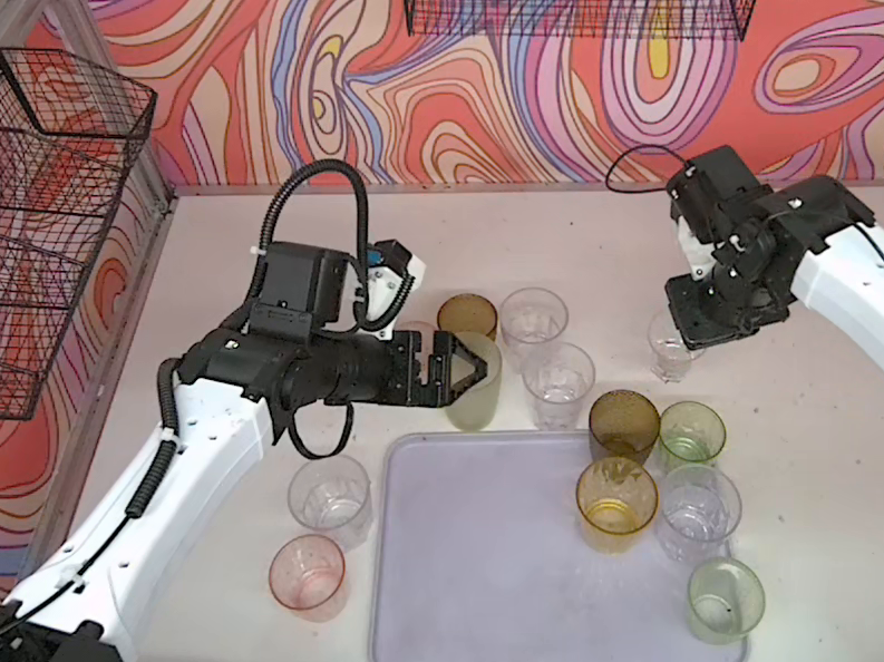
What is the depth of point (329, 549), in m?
0.81
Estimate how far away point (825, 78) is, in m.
1.14
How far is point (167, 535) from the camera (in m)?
0.46
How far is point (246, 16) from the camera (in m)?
1.05
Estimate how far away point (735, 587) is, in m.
0.84
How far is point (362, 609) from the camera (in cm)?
84.6
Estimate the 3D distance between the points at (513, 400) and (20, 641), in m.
0.62
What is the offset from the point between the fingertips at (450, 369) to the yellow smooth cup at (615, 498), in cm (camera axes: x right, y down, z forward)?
17.6, 15.9, 11.2
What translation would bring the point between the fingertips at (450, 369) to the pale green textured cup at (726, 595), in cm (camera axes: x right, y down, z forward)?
28.2, 24.0, 4.3
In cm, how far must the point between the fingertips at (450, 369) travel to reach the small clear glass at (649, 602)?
32.7
